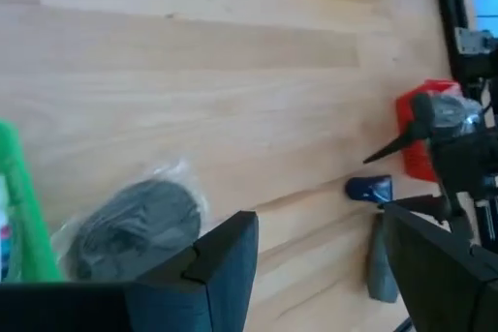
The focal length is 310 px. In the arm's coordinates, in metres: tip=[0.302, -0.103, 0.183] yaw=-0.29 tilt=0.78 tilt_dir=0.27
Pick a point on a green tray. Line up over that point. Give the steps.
Green tray: pixel (0, 152)
Spot straight below the gripper: (153, 191)
Gap right in the image ≈ -0.092 m
Gap up in the image ≈ 0.027 m
Image right, in the arm's axes = (cos(yaw), sin(yaw)) = (cos(-0.29), sin(-0.29)) = (0.958, -0.286)
Image up, in the arm's axes = (-sin(yaw), cos(yaw)) = (0.286, 0.958)
Move = gap right × image right + gap up × image up = -0.092 × (0.958, -0.286) + 0.027 × (0.286, 0.958) = (-0.080, 0.052) m
Goal = tip + move = (0.302, -0.103) + (-0.080, 0.052) = (0.222, -0.051) m
Length of the move = √((-0.080)² + 0.052²) = 0.095 m
Lined up already (within 0.02 m)? 0.095 ≥ 0.02, so no
